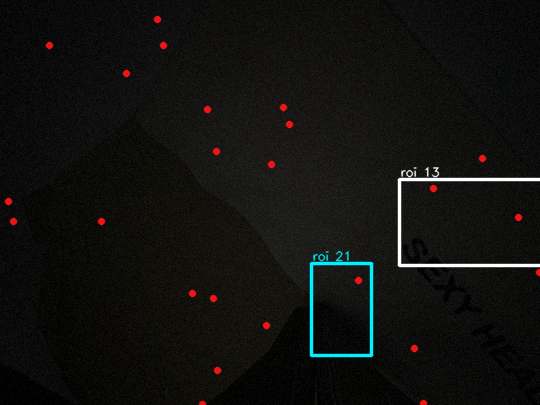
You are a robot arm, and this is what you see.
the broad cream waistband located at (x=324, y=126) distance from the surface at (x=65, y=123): 11.2 centimetres
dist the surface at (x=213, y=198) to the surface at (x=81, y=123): 6.5 centimetres
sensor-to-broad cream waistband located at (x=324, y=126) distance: 12.2 centimetres
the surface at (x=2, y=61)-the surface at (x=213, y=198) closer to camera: the surface at (x=213, y=198)
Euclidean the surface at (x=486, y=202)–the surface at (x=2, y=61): 18.3 centimetres
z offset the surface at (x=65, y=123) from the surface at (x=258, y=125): 5.9 centimetres
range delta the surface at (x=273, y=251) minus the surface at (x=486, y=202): 4.8 centimetres
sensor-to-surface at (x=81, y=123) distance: 18.8 centimetres
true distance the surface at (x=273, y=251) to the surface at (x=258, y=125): 3.8 centimetres
